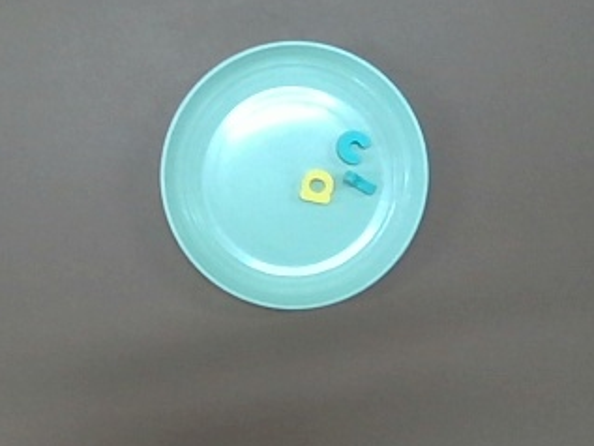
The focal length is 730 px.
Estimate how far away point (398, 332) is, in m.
0.574
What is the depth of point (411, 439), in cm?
58.3
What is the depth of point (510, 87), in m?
0.553
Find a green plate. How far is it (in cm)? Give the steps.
Location: (261, 124)
Opposite edges: (162, 175), (428, 175)
Size in pixels = 428 - 162 = 266 px
Physical size ≈ 19.6 cm
Depth = focal length × physical size / size in pixels = 730 × 19.6 / 266 = 53.8 cm
